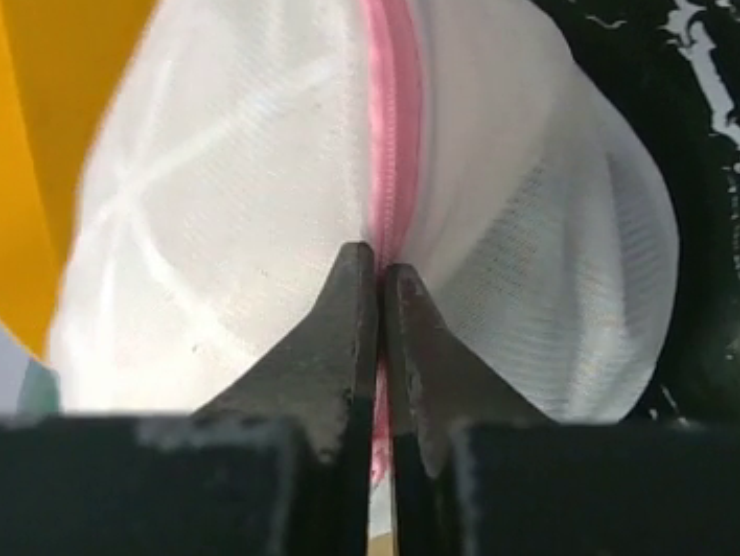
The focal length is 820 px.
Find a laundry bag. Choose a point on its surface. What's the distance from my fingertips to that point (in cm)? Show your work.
Where the fingertips would meet: pixel (383, 276), depth ≈ 14.9 cm
Laundry bag: pixel (335, 82), depth ≈ 15.4 cm
Forward = object depth - fingertip depth = 15.4 - 14.9 = 0.5 cm
Right of the fingertips ≈ -0.9 cm
Down from the fingertips ≈ -3.6 cm
Distance = √(forward² + right² + down²) = √(0.5² + (-0.9)² + (-3.6)²) = 3.7 cm
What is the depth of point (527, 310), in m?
0.177
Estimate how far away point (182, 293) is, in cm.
17.3
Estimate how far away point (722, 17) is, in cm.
20.5
